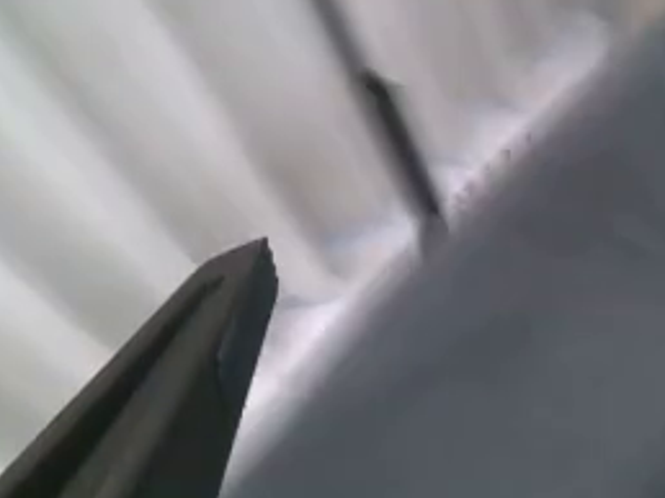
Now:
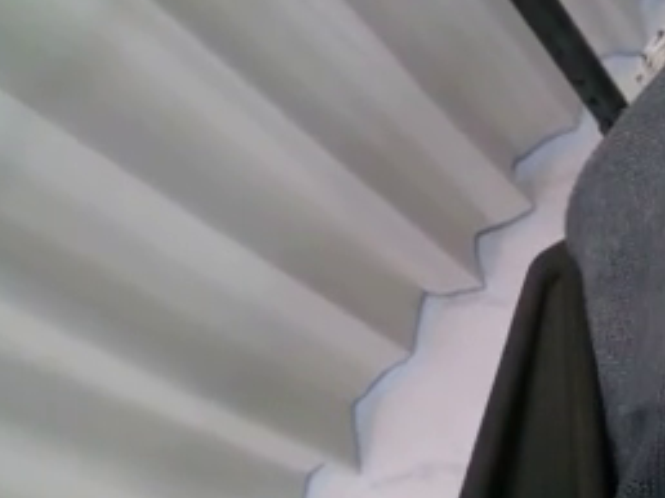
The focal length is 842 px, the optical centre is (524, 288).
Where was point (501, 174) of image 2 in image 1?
[314, 253]
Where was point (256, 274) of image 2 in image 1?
[37, 316]
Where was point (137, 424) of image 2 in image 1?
out of view
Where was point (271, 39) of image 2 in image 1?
[108, 87]
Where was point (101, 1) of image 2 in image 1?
out of view
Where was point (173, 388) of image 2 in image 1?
out of view
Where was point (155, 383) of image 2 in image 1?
out of view
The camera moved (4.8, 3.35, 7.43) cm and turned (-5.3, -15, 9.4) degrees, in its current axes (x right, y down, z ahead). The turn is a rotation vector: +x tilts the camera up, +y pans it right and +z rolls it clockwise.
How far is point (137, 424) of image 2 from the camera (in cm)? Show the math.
In image 1: out of view, so can't triangulate
Estimated depth ≈ 129.2 cm
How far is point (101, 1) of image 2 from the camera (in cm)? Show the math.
In image 1: out of view, so can't triangulate
Estimated depth ≈ 105.0 cm
